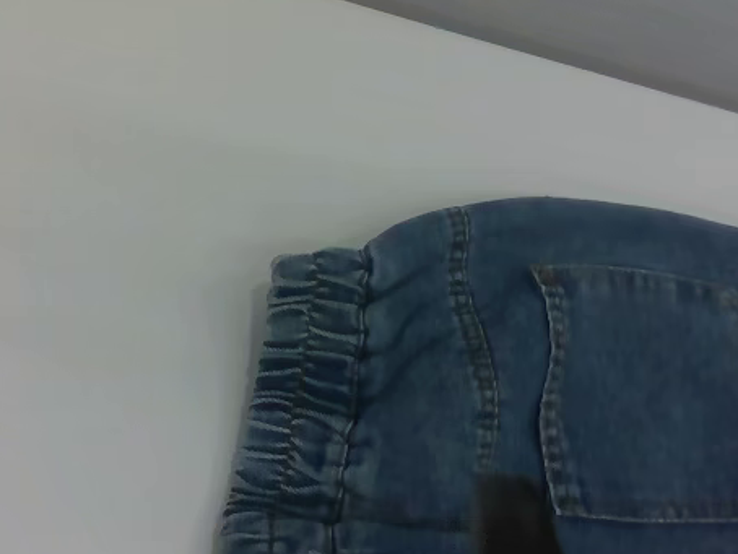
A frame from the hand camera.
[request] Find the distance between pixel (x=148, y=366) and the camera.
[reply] 39.7 cm
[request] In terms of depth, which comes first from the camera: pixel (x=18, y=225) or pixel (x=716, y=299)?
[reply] pixel (x=18, y=225)
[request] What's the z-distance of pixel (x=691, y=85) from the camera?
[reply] 62.1 cm
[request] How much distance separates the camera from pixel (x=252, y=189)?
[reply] 45.9 cm
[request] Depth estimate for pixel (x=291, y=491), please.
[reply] 36.8 cm
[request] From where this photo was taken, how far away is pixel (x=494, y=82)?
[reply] 54.6 cm
